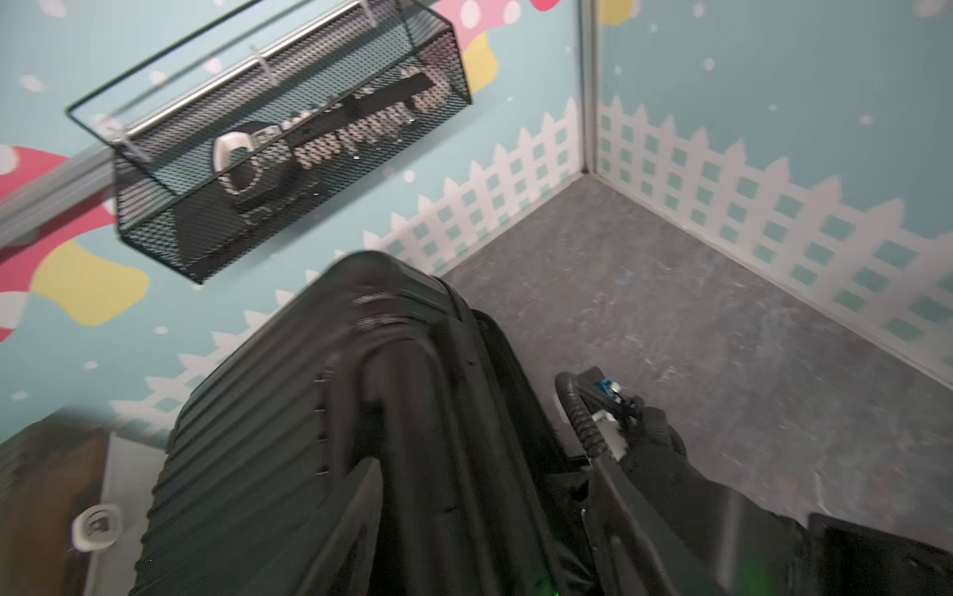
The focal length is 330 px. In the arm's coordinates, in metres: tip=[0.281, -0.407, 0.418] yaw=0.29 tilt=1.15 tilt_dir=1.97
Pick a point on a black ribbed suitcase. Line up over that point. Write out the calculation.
Black ribbed suitcase: pixel (342, 493)
Spot straight below the gripper: (561, 552)
Offset right in the image ≈ -0.027 m
Offset up in the image ≈ -0.006 m (as if seen from straight overhead; perspective puts the point's pixel above the landing spot)
Image right, in the arm's axes = (cos(yaw), sin(yaw)) = (cos(0.29), sin(0.29)) = (0.958, 0.286)
Image up, in the arm's axes = (-sin(yaw), cos(yaw)) = (-0.286, 0.958)
Move = offset right × image right + offset up × image up = -0.027 × (0.958, 0.286) + (-0.006) × (-0.286, 0.958) = (-0.024, -0.013) m
New position = tip + move = (0.281, -0.407) + (-0.024, -0.013) = (0.257, -0.420) m
Distance to move = √((-0.024)² + (-0.013)²) = 0.027 m
Lined up to begin with (within 0.02 m)? 0.027 ≥ 0.02, so no
